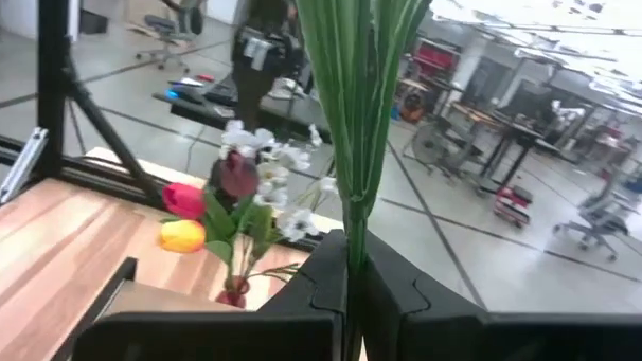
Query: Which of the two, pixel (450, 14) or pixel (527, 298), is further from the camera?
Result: pixel (450, 14)
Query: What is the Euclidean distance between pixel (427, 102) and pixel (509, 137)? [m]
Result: 1.17
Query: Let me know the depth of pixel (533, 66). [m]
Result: 4.27
